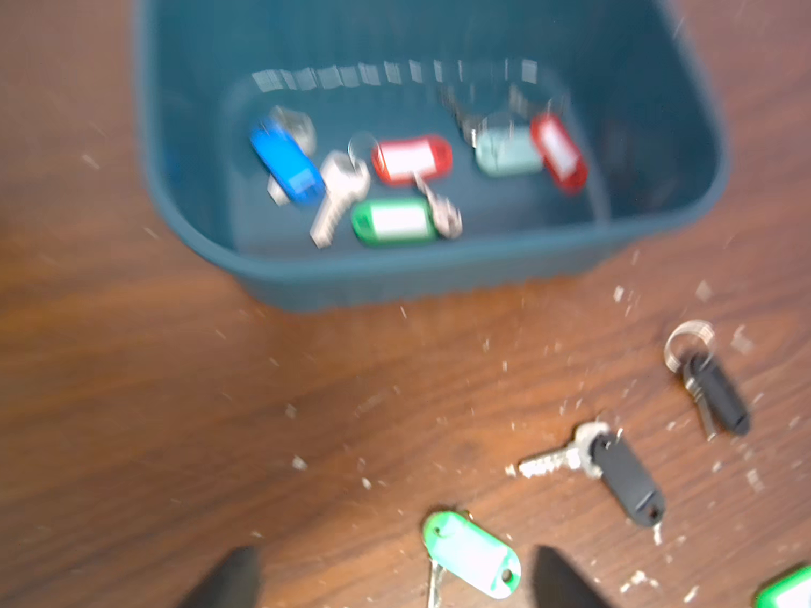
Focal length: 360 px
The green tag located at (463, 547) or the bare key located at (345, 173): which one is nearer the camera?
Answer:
green tag
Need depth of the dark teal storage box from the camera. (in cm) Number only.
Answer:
22.2
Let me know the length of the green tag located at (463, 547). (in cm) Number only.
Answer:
5.2
